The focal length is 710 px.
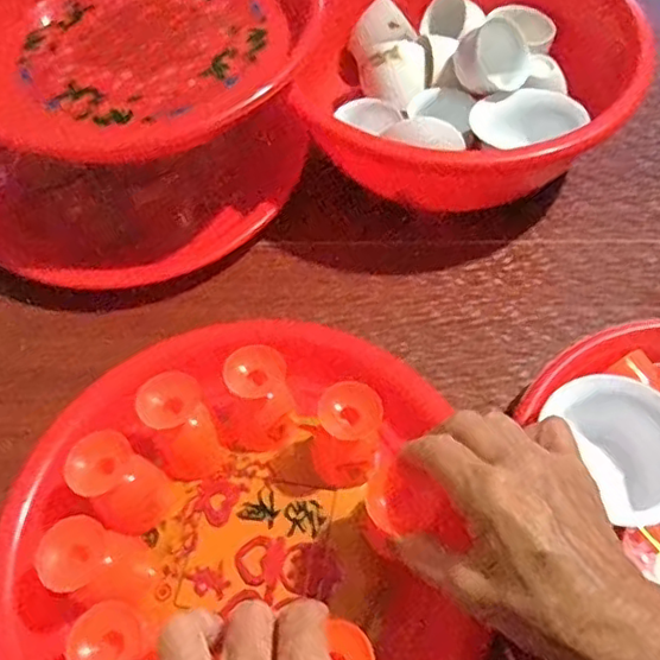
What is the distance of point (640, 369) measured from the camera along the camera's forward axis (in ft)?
1.346

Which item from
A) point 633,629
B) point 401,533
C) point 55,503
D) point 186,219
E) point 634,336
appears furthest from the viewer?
point 186,219

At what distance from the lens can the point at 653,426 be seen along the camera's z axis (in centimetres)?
38.4

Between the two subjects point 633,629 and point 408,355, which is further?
point 408,355

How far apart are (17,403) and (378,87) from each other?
1.120 feet

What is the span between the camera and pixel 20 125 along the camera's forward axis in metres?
0.446

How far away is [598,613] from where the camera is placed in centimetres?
26.9

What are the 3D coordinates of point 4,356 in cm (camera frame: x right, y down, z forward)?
(-21.2, 1.7, 47.3)

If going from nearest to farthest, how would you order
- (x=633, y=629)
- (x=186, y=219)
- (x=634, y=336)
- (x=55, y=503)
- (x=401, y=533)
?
1. (x=633, y=629)
2. (x=401, y=533)
3. (x=55, y=503)
4. (x=634, y=336)
5. (x=186, y=219)

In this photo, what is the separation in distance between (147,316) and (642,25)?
40.7cm

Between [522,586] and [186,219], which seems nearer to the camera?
[522,586]

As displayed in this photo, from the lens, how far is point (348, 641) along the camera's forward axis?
0.327m

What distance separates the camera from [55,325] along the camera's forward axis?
487 millimetres

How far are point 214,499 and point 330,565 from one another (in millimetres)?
77

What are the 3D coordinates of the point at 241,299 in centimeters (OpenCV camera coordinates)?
(-6.1, -2.1, 49.6)

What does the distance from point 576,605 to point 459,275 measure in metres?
0.272

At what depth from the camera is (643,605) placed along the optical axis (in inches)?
10.80

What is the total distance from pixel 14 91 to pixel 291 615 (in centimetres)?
37.5

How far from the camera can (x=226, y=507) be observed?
0.413 metres

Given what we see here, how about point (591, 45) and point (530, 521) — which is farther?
point (591, 45)

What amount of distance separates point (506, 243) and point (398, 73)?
15.9 centimetres

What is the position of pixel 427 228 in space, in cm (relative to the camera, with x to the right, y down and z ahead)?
(7.3, -7.6, 52.3)

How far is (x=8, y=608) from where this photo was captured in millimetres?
373
